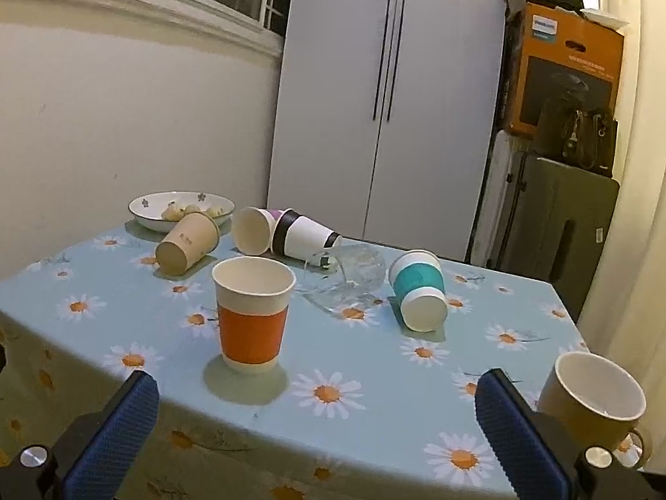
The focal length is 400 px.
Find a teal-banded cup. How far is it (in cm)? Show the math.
Location: (416, 278)
Edges: (397, 298), (443, 283)
Span in pixels = sqrt((443 - 397)^2 + (298 - 283)^2) = 48 px
Real span ≈ 5.8 cm
Depth = focal length * real span / span in pixels = 400 * 5.8 / 48 = 48.3 cm
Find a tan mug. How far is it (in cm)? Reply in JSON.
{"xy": [595, 421], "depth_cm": 22.8}
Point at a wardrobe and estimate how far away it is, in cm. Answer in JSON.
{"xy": [395, 26], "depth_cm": 150.2}
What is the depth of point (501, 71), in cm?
143.9
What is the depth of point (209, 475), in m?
0.320
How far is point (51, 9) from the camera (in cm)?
56.2
